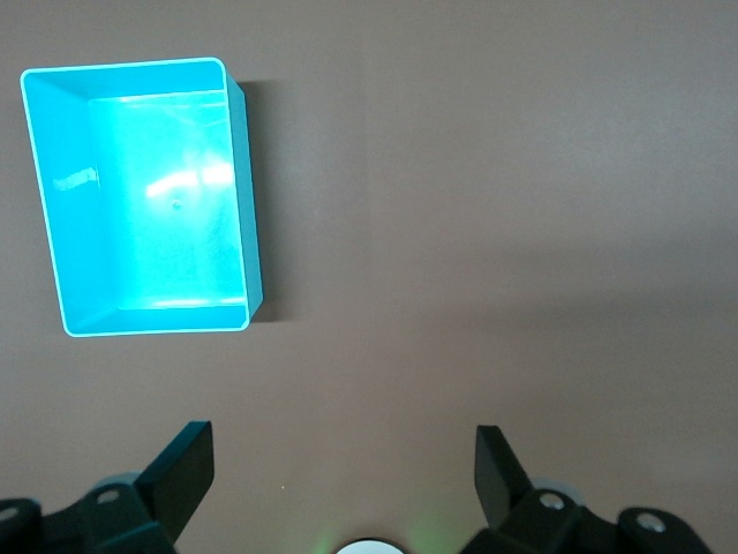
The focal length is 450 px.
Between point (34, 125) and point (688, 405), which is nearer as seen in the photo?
point (34, 125)

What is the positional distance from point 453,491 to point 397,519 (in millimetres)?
103

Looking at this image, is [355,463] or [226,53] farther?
[355,463]

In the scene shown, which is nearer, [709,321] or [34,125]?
[34,125]

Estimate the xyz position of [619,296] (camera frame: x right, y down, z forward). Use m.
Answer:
(0.356, 0.020, 0.641)

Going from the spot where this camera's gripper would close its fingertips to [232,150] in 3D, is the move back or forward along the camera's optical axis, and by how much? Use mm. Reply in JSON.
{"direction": "forward", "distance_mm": 373}

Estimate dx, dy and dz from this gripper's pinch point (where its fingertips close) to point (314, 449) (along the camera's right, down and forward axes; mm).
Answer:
(-81, 199, 532)

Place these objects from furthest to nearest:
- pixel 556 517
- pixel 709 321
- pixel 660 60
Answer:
pixel 709 321 → pixel 660 60 → pixel 556 517

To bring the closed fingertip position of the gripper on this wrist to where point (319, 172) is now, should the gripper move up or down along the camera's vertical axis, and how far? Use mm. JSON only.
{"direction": "up", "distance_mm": 215}

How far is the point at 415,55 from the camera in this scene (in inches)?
23.35

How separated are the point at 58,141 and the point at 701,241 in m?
0.882

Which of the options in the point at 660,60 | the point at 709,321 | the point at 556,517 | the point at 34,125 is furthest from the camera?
the point at 709,321

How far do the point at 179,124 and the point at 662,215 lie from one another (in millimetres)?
686

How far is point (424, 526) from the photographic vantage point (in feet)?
2.342

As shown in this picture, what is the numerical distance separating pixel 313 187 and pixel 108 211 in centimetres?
30.0

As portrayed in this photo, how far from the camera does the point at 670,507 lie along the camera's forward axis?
27.40 inches

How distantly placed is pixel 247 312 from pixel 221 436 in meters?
0.246

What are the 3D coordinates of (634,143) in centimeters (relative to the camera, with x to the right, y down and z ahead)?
(35.8, -18.8, 60.4)

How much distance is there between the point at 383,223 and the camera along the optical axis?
63.3 cm

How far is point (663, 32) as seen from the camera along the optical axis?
57.9 centimetres

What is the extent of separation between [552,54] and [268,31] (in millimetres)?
380

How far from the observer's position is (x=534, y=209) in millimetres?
623

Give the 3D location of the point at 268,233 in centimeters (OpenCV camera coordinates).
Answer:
(-15.0, -6.9, 64.0)

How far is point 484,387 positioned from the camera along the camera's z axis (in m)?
0.670

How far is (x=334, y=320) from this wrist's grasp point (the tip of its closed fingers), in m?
0.497

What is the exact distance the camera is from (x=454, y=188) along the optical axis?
2.040 ft

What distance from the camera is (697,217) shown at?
61.9 cm
